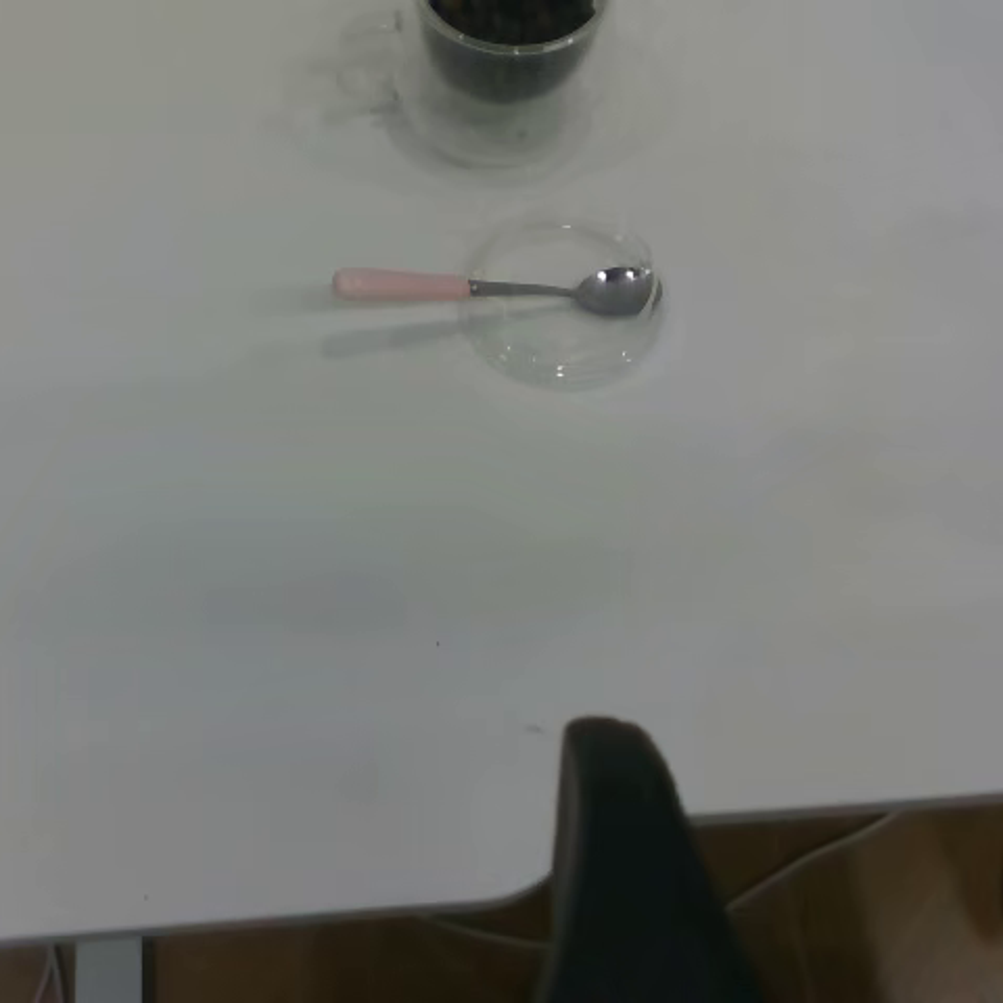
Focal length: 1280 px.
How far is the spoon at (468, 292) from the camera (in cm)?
55.7
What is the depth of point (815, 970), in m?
1.16
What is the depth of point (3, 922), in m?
0.45
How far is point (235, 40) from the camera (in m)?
0.63
